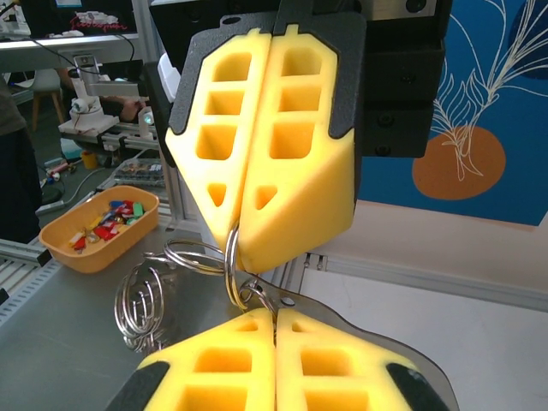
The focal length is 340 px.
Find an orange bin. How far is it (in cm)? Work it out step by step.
Location: (56, 235)
Opposite edges: (56, 259), (155, 196)
Span in pixels = √((155 - 56)² + (259 - 196)²) = 117 px
Physical span ≈ 24.9 cm
Depth = focal length · physical span / span in pixels = 340 · 24.9 / 117 = 72.4 cm
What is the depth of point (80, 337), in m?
0.583
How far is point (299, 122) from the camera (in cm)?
8.2
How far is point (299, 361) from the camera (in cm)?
6.5
